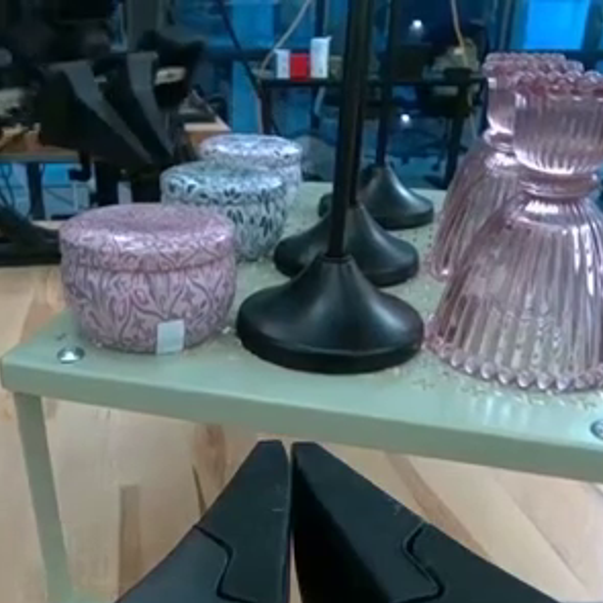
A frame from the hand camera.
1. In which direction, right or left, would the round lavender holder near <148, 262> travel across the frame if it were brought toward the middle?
right
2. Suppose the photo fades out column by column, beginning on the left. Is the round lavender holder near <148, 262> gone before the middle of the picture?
yes
